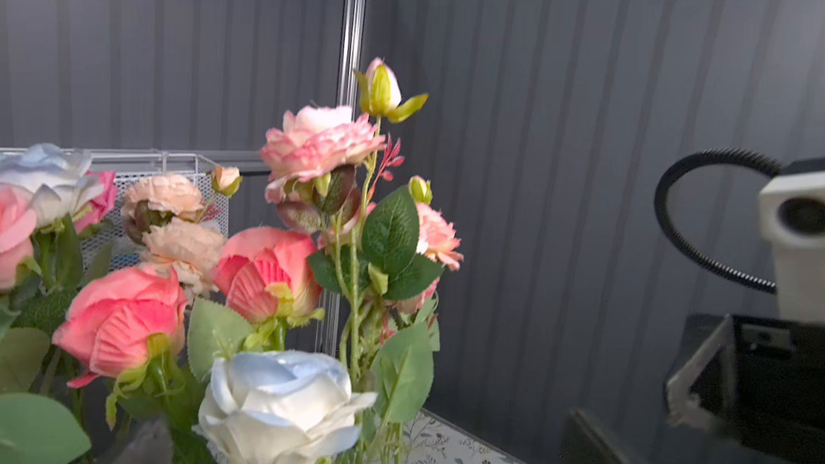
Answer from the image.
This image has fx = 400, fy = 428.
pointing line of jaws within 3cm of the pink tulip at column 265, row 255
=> No.
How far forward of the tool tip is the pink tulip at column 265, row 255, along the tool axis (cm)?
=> ~15.5cm.
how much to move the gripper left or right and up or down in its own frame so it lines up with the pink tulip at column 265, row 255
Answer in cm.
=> Left 6.2cm; down 5.2cm.
